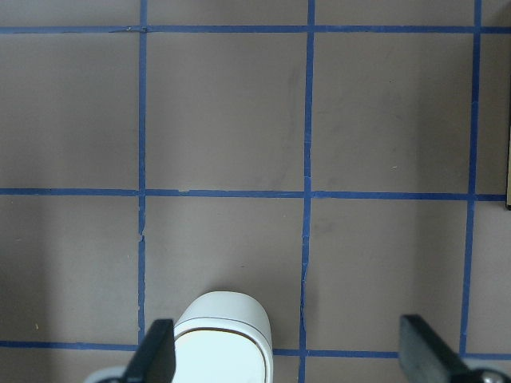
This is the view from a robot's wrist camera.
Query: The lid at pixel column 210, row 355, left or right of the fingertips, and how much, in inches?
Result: left 2.6 inches
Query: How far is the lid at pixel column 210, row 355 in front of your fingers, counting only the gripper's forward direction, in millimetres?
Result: 246 millimetres
